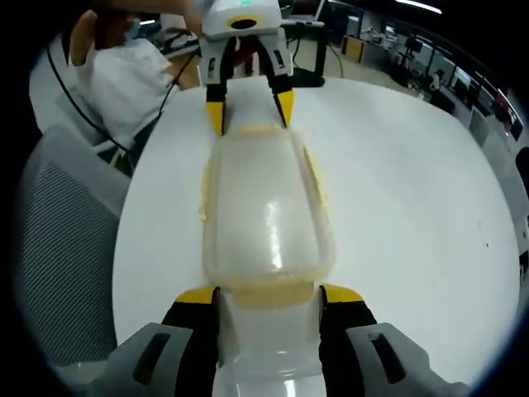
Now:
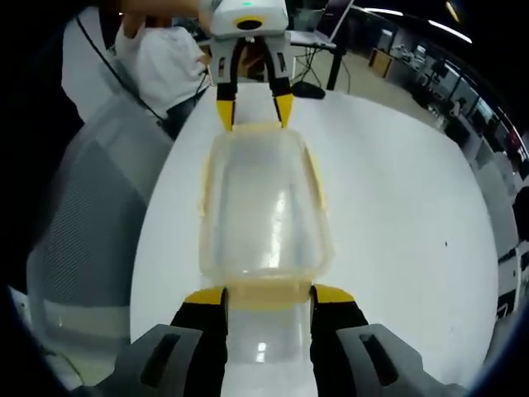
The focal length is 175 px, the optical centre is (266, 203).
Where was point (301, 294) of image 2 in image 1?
moved
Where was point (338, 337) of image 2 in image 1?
on the gripper
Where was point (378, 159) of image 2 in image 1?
[414, 157]
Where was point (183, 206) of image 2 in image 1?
[157, 292]
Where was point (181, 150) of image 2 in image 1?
[140, 191]
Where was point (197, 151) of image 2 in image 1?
[161, 192]
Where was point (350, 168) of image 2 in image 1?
[392, 179]
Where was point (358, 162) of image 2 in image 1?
[397, 167]
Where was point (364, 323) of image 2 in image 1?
on the gripper
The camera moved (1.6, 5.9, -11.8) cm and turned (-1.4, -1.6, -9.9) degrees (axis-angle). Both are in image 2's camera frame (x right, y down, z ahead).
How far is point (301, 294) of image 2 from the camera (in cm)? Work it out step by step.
Same point in image 1: it moved, so can't triangulate
Depth by eye ≈ 11.3 cm
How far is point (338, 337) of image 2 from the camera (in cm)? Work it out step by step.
Same point in image 1: it moves with the camera, so can't triangulate
Depth by eye ≈ 5.0 cm
